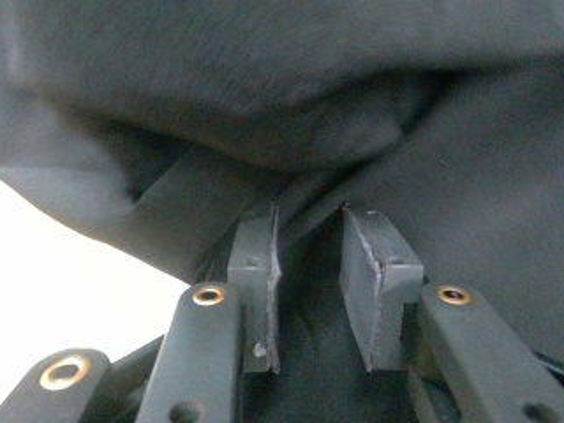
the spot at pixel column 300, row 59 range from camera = 7.7 cm
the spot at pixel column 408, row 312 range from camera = 7.3 cm
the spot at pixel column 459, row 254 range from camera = 10.3 cm
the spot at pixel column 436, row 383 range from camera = 6.6 cm
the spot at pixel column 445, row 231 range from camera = 10.5 cm
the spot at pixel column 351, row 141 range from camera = 9.6 cm
